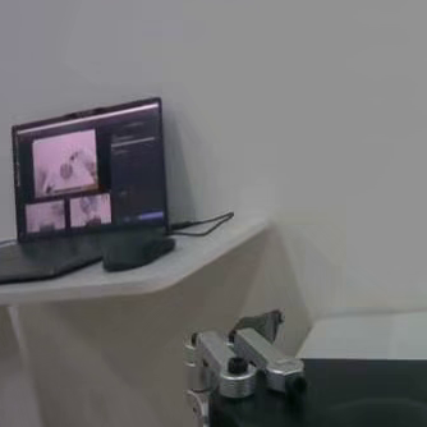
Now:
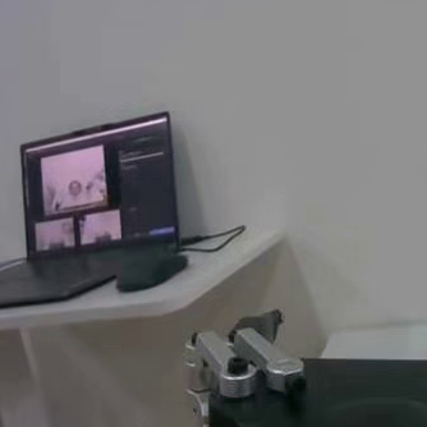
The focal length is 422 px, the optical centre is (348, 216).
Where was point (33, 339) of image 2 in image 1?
[21, 317]
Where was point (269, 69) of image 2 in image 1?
[260, 57]
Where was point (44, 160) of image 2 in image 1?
[35, 142]
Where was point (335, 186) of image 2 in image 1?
[324, 174]
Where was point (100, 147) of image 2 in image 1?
[92, 131]
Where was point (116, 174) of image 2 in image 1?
[107, 158]
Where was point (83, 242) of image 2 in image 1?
[73, 224]
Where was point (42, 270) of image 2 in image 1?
[32, 250]
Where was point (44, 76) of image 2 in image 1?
[36, 58]
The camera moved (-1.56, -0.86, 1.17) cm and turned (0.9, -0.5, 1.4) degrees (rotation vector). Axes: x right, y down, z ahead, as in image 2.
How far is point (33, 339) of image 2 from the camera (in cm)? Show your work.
Match in image 1: (21, 317)
Lens distortion: too large to triangulate
Depth: about 97.9 cm
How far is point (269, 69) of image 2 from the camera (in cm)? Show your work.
Match in image 1: (260, 57)
Lens distortion: small
Without the rotation = (260, 57) rotated by (-0.9, 0.5, -1.4) degrees = (261, 67)
Parallax in x = 261 - 269 = -8 px, too small to triangulate
Depth: about 76.4 cm
